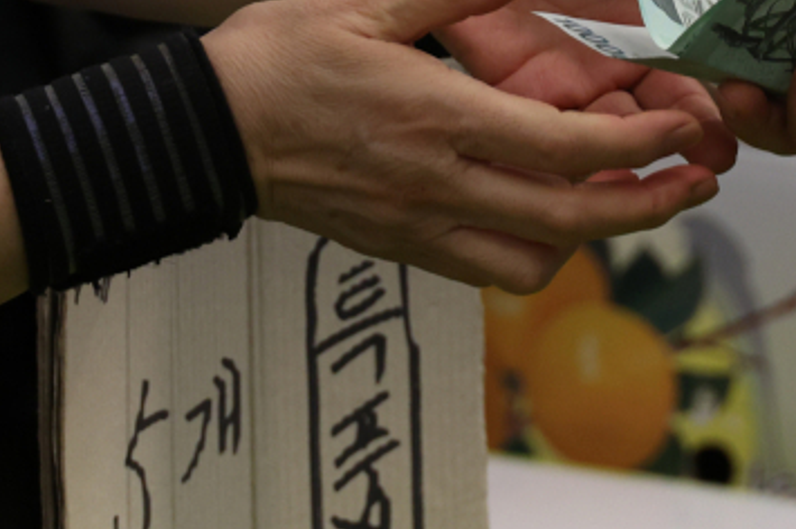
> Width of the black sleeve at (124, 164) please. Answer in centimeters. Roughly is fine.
It's about 7 centimeters across.
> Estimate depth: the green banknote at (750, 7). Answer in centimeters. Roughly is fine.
That's 81 centimeters.
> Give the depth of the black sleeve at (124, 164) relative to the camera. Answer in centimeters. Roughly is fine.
It's 73 centimeters away.
